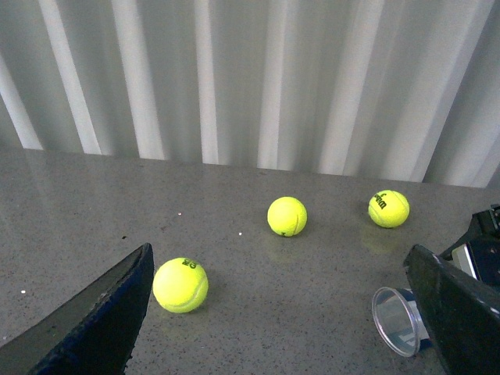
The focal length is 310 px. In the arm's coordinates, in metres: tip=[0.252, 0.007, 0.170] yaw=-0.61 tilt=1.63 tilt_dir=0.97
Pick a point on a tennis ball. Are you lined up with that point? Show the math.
Tennis ball: at (180, 281)
Spot straight below the gripper: below the picture
Offset right in the picture: about -0.085 m
Offset up in the picture: about 0.200 m
Picture right, in the arm's axes = (cos(yaw), sin(yaw)) = (cos(-0.61), sin(-0.61)) = (0.820, -0.573)
Picture up, in the arm's axes = (-sin(yaw), cos(yaw)) = (0.573, 0.820)
Move = offset right * picture right + offset up * picture up = -0.085 * (0.820, -0.573) + 0.200 * (0.573, 0.820) = (0.045, 0.213) m
Target = tip + move = (0.252, 0.007) + (0.045, 0.213) = (0.297, 0.220) m
Distance to move = sqrt(0.045^2 + 0.213^2) = 0.218 m
Lined up (within 0.02 m)? 0.218 >= 0.02, so no
